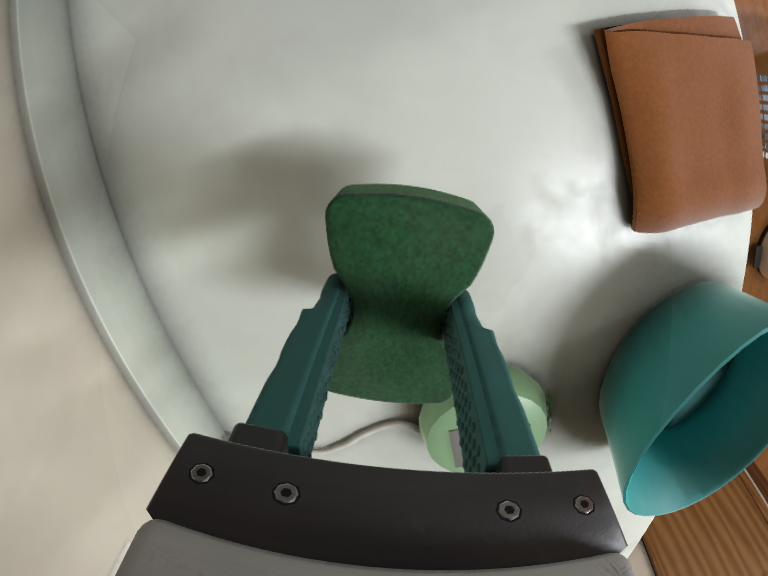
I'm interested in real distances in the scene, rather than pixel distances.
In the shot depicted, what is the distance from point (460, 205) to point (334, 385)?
0.322 feet

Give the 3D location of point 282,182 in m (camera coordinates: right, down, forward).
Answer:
(-0.067, -0.070, 0.229)

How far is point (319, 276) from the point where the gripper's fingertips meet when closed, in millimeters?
104

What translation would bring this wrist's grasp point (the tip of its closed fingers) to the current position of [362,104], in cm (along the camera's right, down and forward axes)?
(-1.9, -11.6, 3.8)

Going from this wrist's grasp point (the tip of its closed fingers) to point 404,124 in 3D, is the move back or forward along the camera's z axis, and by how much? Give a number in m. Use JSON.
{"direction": "forward", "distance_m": 0.042}

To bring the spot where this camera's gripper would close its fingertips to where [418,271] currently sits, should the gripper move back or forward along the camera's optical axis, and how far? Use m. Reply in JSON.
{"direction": "back", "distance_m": 0.027}

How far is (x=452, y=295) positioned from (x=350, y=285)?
0.041 meters

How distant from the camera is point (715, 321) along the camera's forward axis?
0.183 meters

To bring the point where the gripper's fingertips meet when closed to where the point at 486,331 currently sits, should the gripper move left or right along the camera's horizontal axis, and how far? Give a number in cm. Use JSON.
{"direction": "right", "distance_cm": 3.0}

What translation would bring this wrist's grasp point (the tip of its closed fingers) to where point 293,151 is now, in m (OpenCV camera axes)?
(-0.065, -0.092, 0.052)

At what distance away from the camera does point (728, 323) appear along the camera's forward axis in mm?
172

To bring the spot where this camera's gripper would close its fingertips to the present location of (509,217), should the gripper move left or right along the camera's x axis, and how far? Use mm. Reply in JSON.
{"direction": "right", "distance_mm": 77}

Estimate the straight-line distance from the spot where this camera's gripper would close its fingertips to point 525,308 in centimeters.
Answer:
13.5

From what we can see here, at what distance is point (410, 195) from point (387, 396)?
0.094 m

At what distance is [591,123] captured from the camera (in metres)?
0.199

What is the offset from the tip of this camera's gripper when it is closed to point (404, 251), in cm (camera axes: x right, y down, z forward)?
(0.1, -1.8, -3.0)

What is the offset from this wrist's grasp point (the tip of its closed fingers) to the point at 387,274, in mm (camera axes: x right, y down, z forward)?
(-5, -9, -26)

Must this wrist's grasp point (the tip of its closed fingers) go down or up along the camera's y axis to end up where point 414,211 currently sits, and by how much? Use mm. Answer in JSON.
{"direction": "up", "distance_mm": 32}

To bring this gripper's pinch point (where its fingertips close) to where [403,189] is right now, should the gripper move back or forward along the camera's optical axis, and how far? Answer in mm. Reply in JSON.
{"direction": "back", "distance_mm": 24}

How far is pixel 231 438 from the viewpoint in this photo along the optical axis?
68 millimetres
